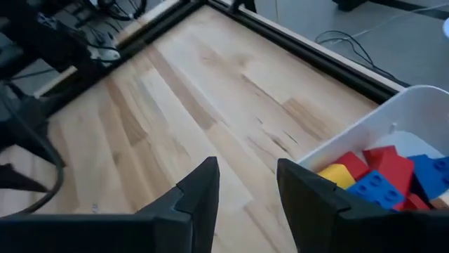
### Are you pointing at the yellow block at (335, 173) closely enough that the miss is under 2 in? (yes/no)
no

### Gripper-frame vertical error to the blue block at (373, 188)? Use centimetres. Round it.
You'd move 7 cm down.

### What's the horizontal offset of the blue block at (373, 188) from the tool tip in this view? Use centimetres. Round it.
Should be 12 cm to the right.

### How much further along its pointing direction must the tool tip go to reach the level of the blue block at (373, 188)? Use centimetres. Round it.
Close to 8 cm.

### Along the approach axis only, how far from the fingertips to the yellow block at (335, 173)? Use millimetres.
The yellow block at (335, 173): 107 mm.

